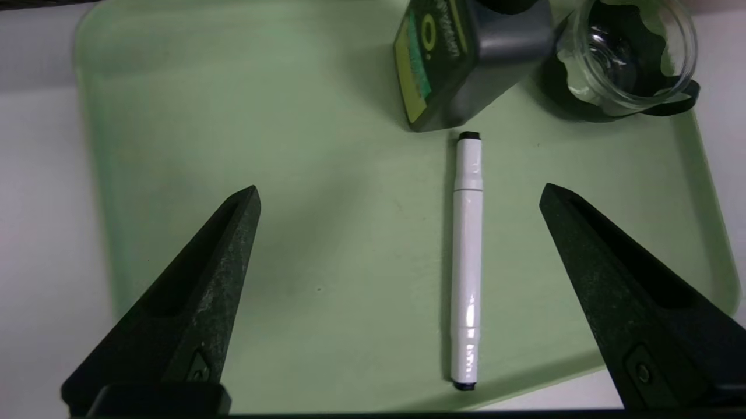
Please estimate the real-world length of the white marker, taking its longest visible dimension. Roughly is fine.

15 cm

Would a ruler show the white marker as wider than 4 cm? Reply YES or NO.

NO

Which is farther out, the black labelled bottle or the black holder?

the black holder

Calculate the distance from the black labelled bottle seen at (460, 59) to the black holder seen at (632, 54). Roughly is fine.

17 cm

